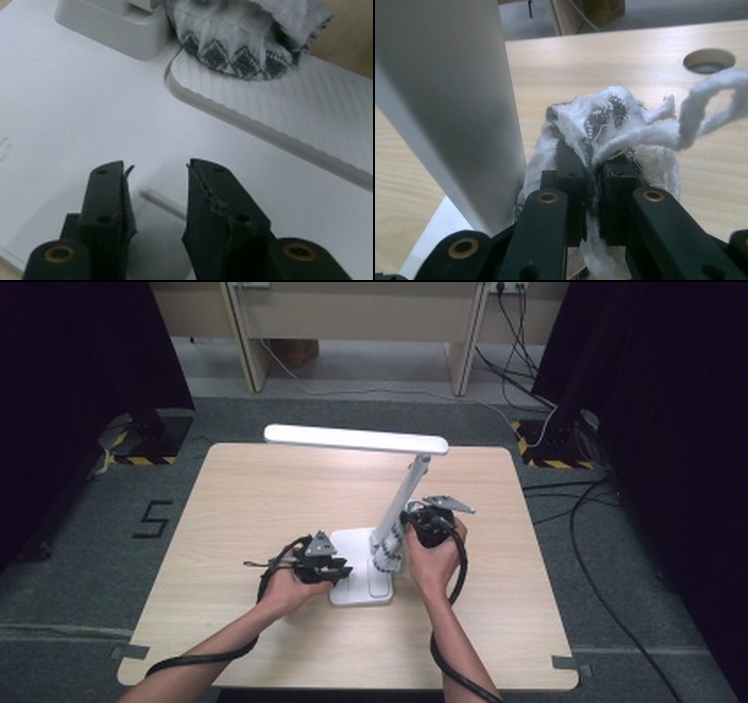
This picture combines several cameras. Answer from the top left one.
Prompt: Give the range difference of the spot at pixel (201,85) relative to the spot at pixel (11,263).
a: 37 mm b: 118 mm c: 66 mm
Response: a

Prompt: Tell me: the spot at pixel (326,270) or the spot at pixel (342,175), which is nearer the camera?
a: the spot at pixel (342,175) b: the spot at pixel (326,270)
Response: b

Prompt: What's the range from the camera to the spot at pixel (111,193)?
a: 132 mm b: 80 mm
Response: b

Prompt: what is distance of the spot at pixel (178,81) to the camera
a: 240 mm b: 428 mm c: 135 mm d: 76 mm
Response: c

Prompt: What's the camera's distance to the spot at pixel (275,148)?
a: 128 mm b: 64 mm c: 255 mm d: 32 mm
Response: a

